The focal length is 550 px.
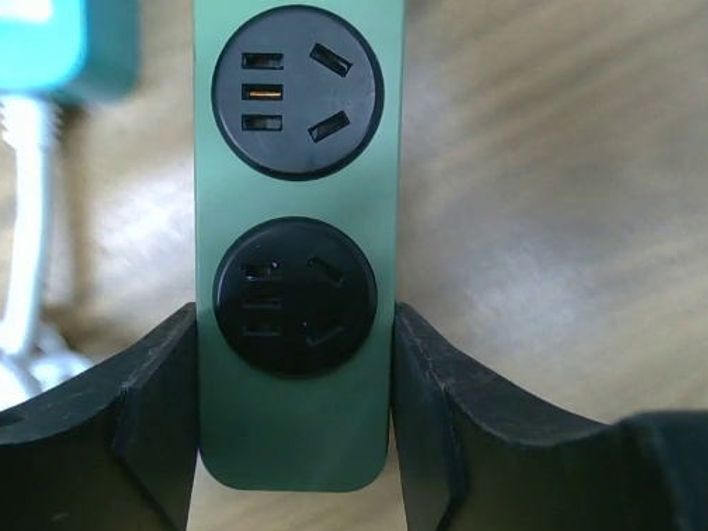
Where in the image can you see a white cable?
[30, 232]

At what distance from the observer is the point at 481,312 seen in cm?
15.4

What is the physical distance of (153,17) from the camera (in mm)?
141

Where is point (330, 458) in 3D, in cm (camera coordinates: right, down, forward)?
(-0.6, 4.5, 12.9)

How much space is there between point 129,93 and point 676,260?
154 mm

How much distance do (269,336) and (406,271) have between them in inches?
1.86

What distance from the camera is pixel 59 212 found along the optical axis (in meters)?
0.151

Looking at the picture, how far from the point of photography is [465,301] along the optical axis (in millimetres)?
153

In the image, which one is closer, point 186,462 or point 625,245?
point 186,462

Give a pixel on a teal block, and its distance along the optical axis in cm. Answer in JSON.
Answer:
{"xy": [100, 7], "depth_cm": 12.0}

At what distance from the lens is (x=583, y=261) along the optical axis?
0.496ft

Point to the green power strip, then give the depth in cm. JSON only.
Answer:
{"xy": [291, 448], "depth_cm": 12.9}

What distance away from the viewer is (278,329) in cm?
12.1

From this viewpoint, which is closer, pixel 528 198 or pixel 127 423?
pixel 127 423

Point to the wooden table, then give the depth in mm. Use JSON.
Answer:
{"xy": [571, 162], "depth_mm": 147}

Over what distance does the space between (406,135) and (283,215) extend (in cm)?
4.5

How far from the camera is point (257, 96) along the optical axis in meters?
0.115

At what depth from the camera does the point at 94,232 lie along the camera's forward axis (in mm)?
151

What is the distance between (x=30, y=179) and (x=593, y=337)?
15.6 centimetres

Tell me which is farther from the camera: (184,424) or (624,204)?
(624,204)

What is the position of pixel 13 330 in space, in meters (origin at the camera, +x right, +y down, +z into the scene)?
(-0.088, 0.017, 0.137)
